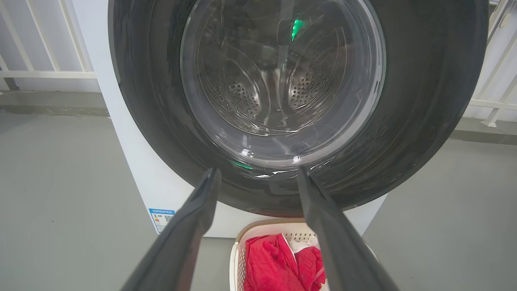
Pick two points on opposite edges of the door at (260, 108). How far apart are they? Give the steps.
Real size ≈ 50.0 cm
Edges: (128, 108), (466, 108)
Size in the image = 466 − 128 = 338 px
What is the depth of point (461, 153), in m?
1.091
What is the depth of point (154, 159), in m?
0.441
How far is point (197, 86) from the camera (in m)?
0.358
